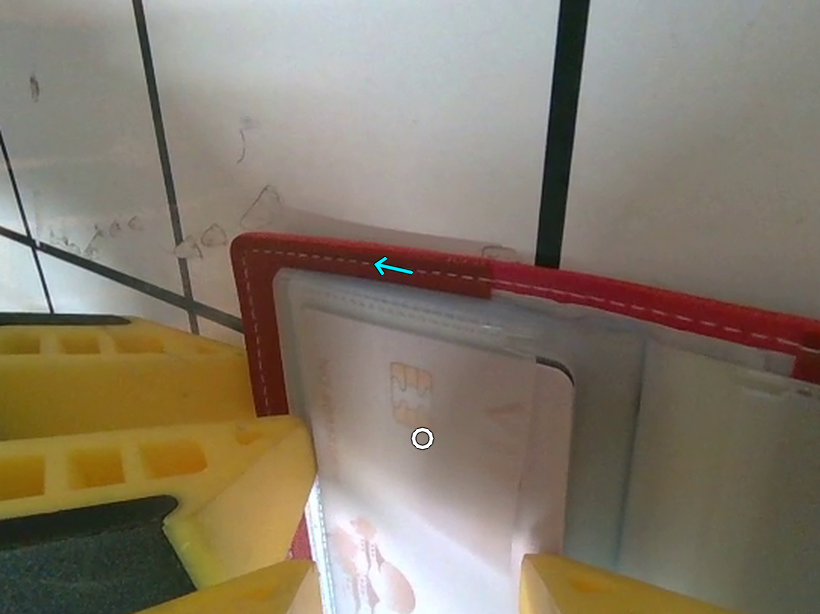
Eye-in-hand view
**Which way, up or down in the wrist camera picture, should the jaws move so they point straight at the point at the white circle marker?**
Up

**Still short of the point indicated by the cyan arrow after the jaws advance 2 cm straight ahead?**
Yes

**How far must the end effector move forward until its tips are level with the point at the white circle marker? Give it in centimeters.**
1.7 cm

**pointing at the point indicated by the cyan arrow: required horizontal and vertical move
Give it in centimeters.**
0.7 cm to the left, then 4.3 cm up

